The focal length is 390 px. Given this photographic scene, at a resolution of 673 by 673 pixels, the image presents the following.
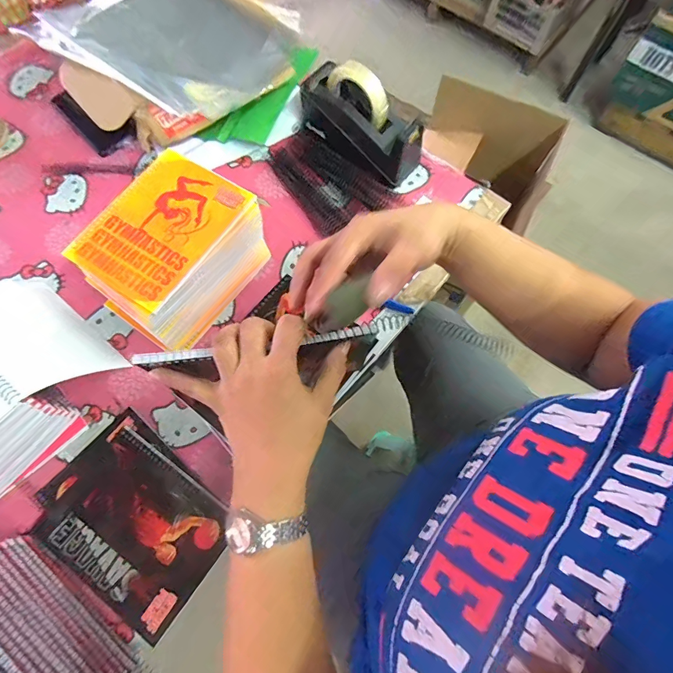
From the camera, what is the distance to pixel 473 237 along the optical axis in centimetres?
34.3

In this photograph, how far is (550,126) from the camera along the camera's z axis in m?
0.979

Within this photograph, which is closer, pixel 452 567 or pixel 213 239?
pixel 452 567

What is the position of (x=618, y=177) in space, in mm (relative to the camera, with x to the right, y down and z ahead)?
(1151, -649, 1607)

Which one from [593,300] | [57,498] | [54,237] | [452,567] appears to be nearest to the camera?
[452,567]

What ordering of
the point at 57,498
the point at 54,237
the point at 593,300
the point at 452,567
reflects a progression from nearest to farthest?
the point at 452,567, the point at 593,300, the point at 57,498, the point at 54,237

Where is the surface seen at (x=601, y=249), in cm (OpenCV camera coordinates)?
(122.1, -39.9, 181.3)

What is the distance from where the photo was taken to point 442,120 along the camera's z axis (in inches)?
45.02

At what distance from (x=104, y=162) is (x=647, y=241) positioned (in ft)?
6.726

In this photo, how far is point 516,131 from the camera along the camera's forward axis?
1.041 m

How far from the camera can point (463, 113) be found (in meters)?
1.082

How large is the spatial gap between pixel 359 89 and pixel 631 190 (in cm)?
158.6

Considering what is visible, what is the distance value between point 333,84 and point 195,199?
0.284 meters

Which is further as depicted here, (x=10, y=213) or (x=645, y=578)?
(x=10, y=213)

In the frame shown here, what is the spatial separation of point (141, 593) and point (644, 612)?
0.470 meters

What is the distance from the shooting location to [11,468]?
0.486 m

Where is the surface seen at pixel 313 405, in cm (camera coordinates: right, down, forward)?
(-1.7, 5.2, 29.3)

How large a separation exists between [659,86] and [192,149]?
1683mm

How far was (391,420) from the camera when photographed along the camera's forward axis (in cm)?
115.3

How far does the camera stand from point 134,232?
48.9cm

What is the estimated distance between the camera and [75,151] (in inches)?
25.91

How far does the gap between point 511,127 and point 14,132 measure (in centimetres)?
109.9

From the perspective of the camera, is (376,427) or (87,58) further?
(376,427)
